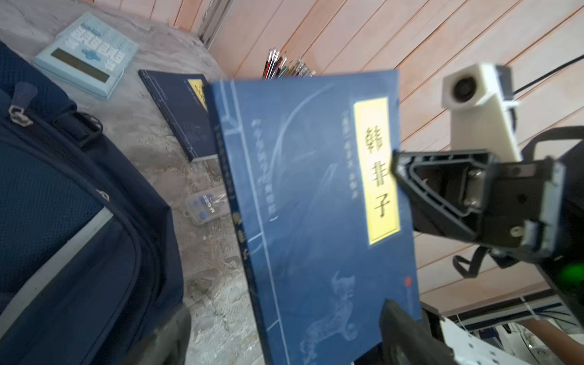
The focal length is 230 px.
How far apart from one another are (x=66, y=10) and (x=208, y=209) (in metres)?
0.39

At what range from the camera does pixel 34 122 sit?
192mm

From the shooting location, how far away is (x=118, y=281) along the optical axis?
0.16 meters

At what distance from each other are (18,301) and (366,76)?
0.24 m

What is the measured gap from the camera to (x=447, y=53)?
493 mm

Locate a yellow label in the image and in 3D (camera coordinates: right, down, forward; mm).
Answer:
[378,179], at (60, -2, 161)

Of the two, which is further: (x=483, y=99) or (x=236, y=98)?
(x=483, y=99)

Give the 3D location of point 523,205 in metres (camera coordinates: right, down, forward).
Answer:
(0.162, 0.015, 0.166)

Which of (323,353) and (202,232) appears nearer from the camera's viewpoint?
(323,353)

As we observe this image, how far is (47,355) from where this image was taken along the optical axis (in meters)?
0.13

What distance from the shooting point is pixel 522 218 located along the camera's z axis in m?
0.16

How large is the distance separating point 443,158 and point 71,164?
31.5 cm

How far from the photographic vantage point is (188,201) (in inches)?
12.55

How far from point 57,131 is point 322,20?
57.2cm

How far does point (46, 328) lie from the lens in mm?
130

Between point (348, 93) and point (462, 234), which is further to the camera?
point (462, 234)

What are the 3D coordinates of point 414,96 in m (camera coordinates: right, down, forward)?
(0.282, -0.185, 0.536)

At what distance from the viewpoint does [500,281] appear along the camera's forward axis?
0.56 meters
